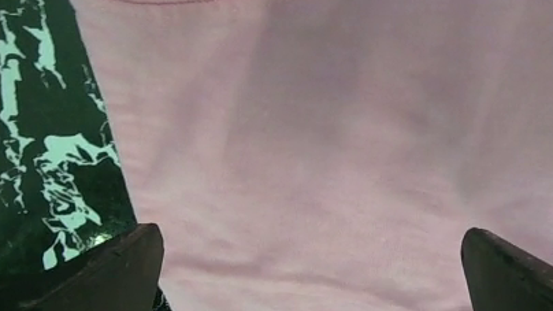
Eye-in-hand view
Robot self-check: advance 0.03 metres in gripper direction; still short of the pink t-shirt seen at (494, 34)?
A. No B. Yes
B
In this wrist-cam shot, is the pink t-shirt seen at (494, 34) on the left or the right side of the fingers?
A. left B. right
B
